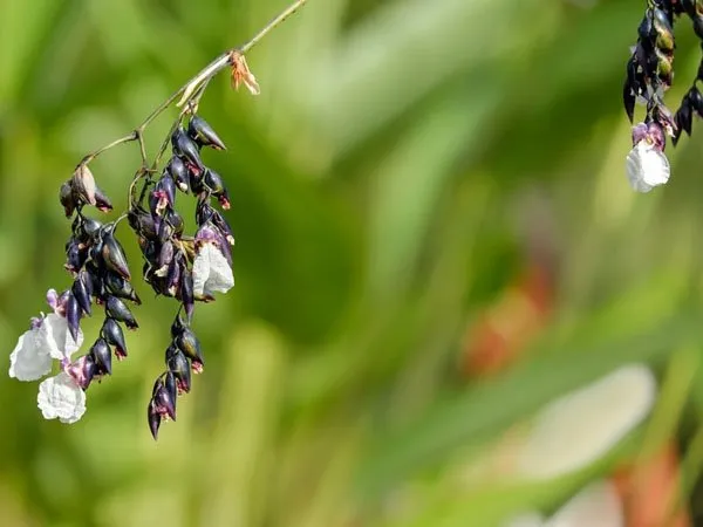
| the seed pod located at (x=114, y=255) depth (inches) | 20.7 |
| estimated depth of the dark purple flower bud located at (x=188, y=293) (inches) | 20.3 |
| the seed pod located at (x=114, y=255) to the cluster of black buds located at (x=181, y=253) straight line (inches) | 0.8 |
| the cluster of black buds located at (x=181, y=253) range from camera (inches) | 20.5 |
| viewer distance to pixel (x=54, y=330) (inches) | 20.6 |
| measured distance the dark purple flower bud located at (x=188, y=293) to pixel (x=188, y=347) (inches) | 1.1 |
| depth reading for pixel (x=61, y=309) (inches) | 20.9 |
